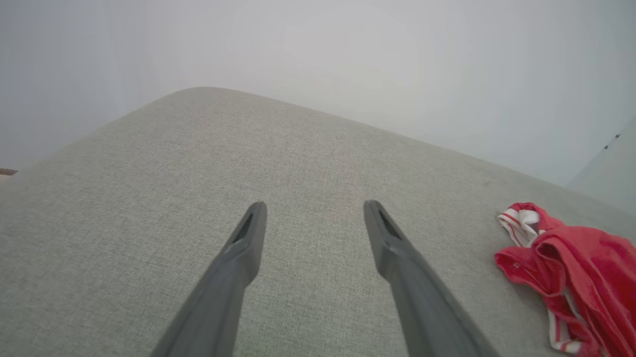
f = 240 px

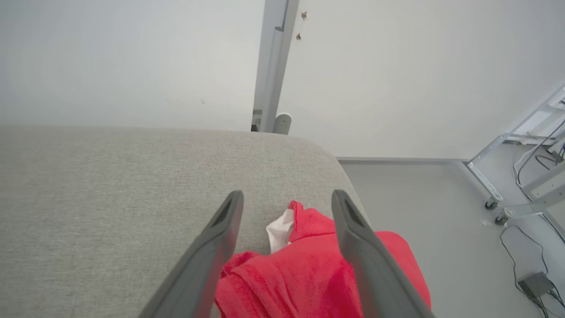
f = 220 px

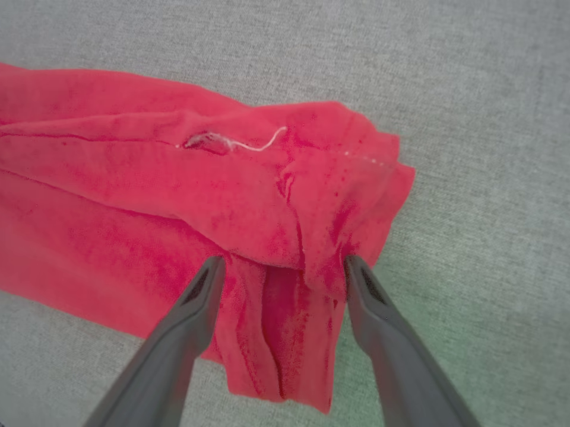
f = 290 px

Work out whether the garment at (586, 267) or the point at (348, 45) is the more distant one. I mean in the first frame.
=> point at (348, 45)
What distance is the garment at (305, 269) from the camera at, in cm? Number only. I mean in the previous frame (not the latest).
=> 17.7
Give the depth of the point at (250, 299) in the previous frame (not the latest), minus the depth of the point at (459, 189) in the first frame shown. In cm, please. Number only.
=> -18.4
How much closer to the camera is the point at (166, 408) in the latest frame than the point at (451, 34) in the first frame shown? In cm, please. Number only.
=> 46.7
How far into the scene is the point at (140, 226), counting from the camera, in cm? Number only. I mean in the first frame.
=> 19.9
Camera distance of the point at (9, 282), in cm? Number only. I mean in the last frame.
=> 15.6
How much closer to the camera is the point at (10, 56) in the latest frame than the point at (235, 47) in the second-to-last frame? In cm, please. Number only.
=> 20.3
